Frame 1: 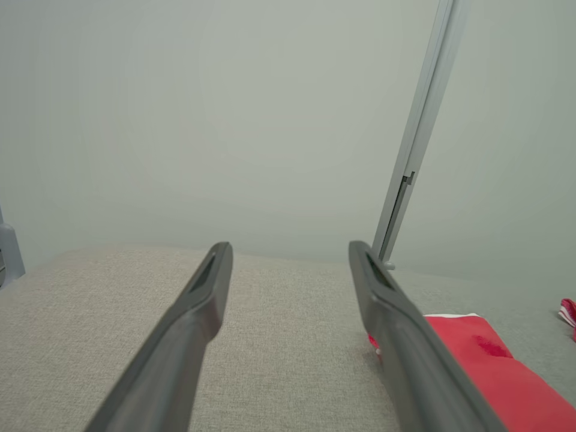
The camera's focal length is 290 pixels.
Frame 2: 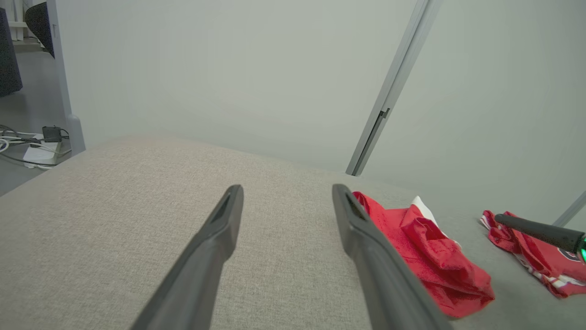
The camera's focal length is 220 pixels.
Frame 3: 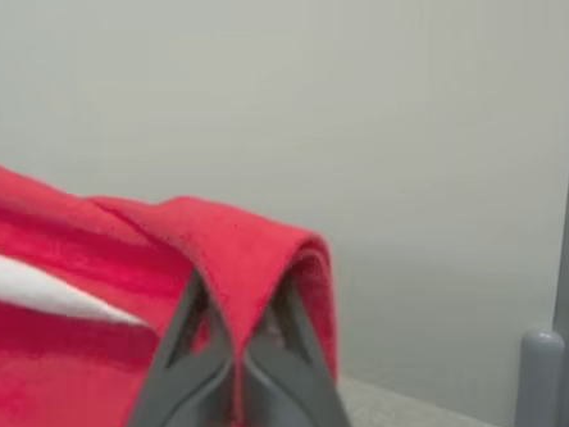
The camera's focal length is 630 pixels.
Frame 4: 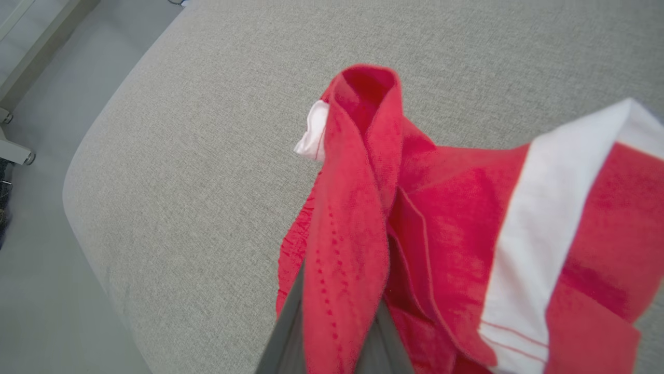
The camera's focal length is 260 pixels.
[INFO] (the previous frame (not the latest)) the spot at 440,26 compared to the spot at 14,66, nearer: spot at 440,26
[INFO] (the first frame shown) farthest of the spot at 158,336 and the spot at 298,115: spot at 298,115
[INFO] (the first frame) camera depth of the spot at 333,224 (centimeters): 79
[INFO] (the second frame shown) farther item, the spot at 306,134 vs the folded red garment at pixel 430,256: spot at 306,134
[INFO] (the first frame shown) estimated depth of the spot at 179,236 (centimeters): 79
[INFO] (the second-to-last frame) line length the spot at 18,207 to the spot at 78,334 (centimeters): 4
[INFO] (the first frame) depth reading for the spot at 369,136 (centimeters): 71
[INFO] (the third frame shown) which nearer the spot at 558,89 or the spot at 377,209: spot at 558,89
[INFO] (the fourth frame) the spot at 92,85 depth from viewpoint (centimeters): 123
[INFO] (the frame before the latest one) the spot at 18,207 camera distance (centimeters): 18
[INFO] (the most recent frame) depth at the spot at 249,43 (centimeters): 27
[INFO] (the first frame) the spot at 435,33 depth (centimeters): 64
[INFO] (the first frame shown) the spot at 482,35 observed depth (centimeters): 64
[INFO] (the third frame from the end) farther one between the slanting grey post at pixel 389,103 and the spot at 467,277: slanting grey post at pixel 389,103
